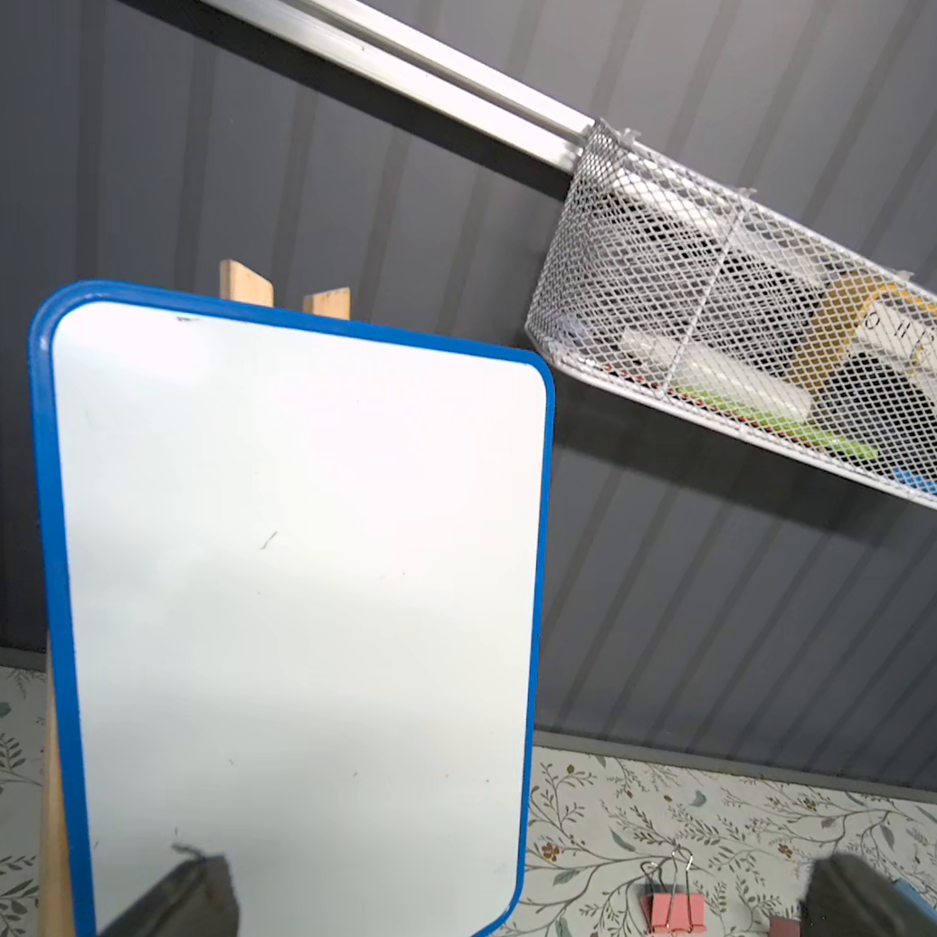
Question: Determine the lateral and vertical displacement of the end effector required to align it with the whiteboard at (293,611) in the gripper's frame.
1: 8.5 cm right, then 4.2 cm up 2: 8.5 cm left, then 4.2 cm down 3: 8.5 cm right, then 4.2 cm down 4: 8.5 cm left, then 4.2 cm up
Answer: 2: 8.5 cm left, then 4.2 cm down

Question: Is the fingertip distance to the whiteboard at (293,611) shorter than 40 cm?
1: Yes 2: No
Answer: 1: Yes

